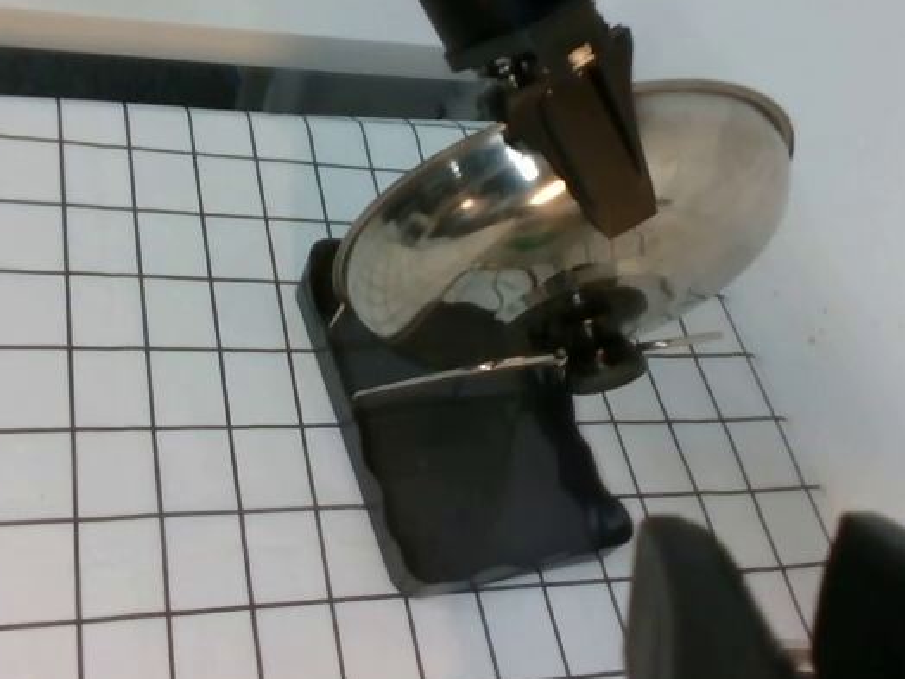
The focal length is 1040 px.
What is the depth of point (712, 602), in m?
0.095
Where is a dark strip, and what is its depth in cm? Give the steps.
Pixel: (66, 61)
Opposite edges: (145, 102), (147, 57)
Size in pixels = √((147 - 145)² + (102 - 57)²) = 45 px
Physical size ≈ 3.0 cm
Distance from the camera = focal length · physical size / size in pixels = 1040 · 3.0 / 45 = 69.3 cm
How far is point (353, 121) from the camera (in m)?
0.742
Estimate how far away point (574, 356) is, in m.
0.456
